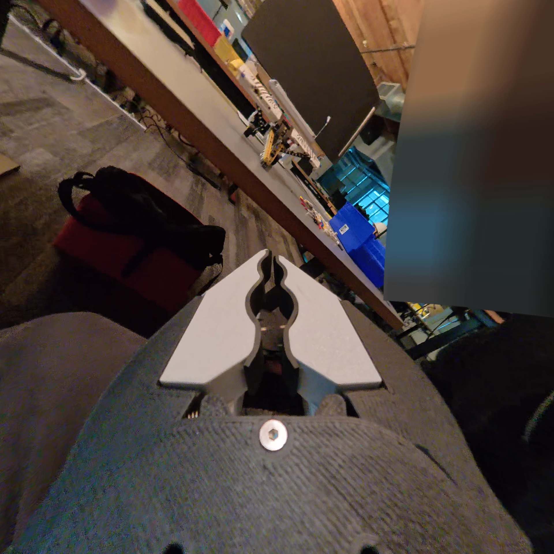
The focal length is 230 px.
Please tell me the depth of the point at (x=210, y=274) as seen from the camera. Approximately 136.1cm.
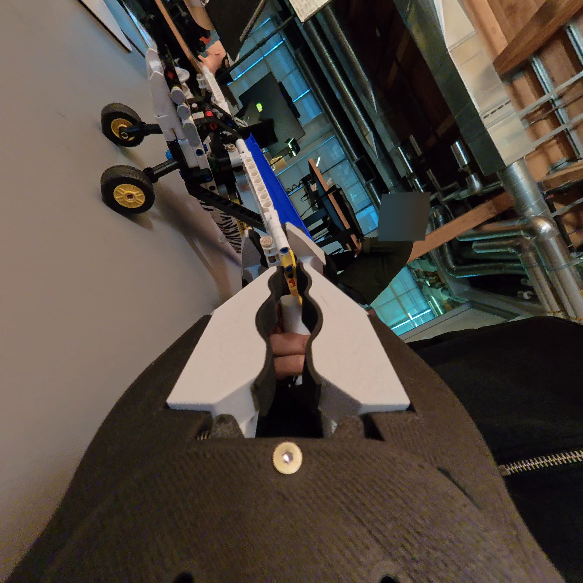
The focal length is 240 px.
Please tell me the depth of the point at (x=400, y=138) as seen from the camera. Approximately 432.5cm.
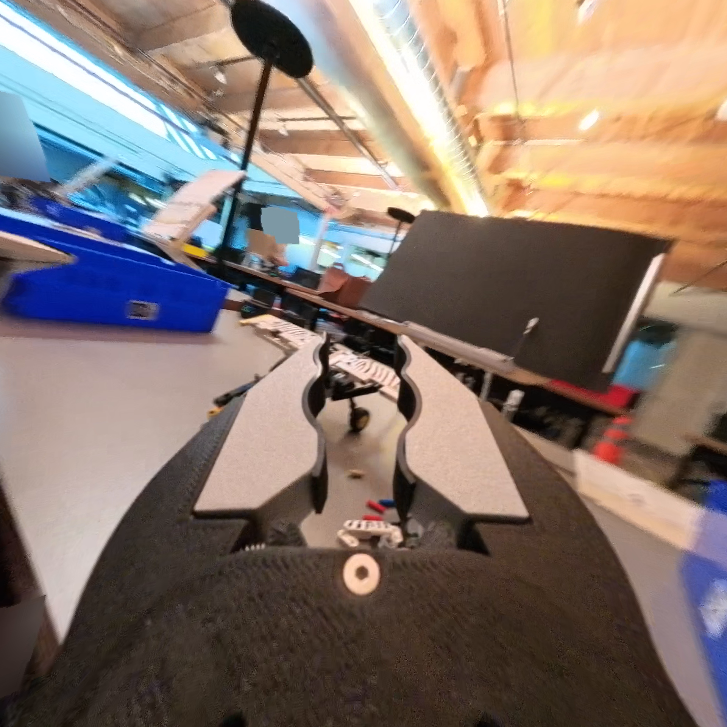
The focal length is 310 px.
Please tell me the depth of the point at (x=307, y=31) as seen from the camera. Approximately 236.5cm.
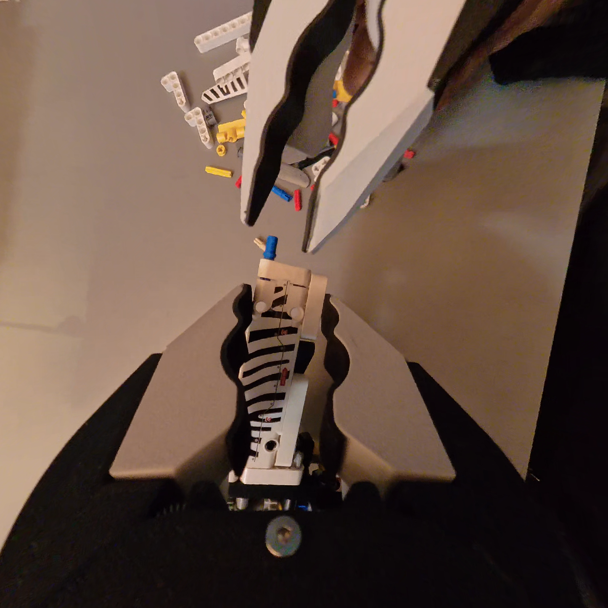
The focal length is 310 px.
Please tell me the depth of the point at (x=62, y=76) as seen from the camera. Approximately 29.5cm.
